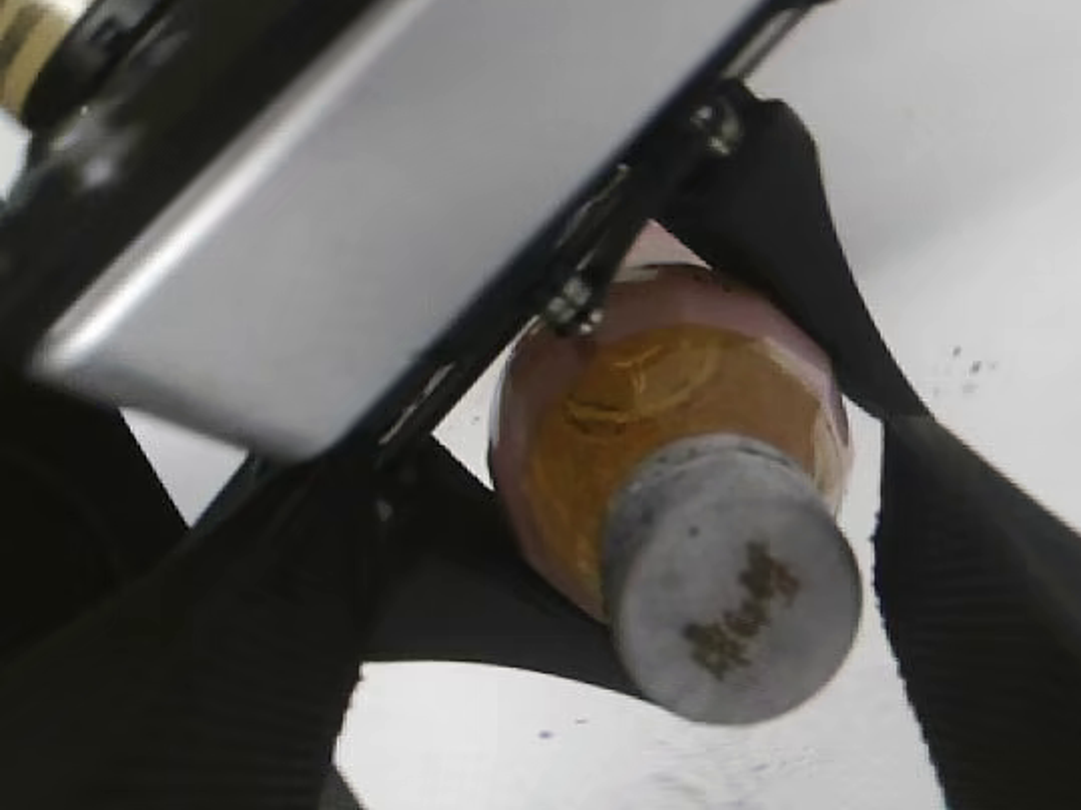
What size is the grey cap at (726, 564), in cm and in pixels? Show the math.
Physical size: about 3.5 cm
Edges: (694, 437), (765, 719)
Size in pixels = sqrt((765 - 694)^2 + (719 - 437)^2) = 291 px
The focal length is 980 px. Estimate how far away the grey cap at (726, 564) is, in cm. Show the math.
Depth = focal length * physical size / size in pixels = 980 * 3.5 / 291 = 11.8 cm
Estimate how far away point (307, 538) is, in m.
0.094
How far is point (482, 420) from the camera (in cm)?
32.7
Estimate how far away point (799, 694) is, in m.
0.119
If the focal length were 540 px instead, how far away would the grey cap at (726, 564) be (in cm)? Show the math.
Depth = focal length * physical size / size in pixels = 540 * 3.5 / 291 = 6.5 cm
